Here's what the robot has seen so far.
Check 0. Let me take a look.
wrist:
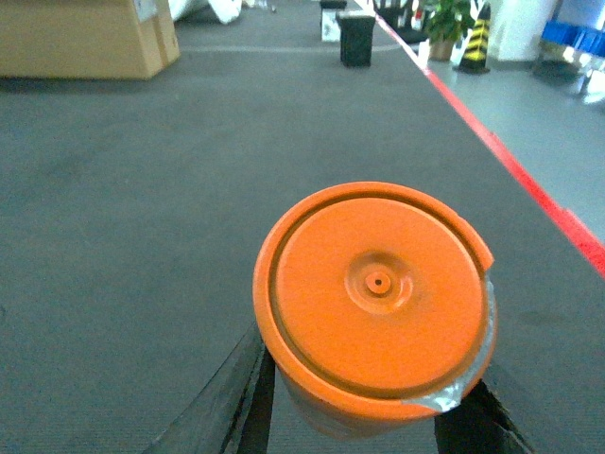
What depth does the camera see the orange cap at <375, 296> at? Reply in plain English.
Estimated at 6.7 centimetres.
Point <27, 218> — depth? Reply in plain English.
Close to 52.2 centimetres.
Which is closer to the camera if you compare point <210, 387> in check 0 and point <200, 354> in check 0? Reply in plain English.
point <210, 387> in check 0
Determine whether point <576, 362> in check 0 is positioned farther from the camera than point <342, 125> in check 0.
no
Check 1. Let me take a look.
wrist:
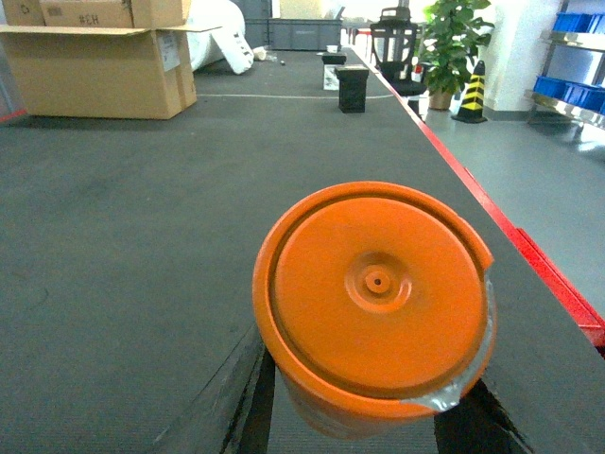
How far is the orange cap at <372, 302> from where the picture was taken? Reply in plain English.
The depth is 6.8 centimetres.
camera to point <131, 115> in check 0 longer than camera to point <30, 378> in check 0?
yes
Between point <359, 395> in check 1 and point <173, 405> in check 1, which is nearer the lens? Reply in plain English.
Point <359, 395> in check 1 sits closer.
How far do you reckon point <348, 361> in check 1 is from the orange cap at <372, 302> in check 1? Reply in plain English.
They're about 1.1 centimetres apart.
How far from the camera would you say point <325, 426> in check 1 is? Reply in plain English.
Maybe 8.0 centimetres.
